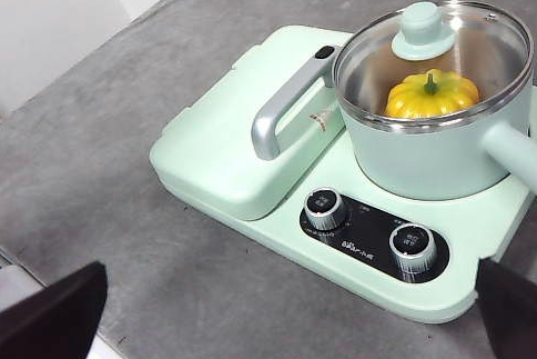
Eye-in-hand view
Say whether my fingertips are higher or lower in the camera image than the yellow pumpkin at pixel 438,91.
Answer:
In the camera image, the fingertips appear lower than the yellow pumpkin at pixel 438,91.
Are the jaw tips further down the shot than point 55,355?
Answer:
No.
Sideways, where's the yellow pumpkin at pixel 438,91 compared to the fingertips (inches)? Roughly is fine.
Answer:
5 inches to the right.
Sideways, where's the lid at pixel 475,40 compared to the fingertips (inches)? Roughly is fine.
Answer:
6 inches to the right.
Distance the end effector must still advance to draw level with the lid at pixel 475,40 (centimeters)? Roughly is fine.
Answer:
The lid at pixel 475,40 is 33 centimeters ahead.
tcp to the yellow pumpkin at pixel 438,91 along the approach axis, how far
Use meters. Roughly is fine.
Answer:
Approximately 0.31 meters.
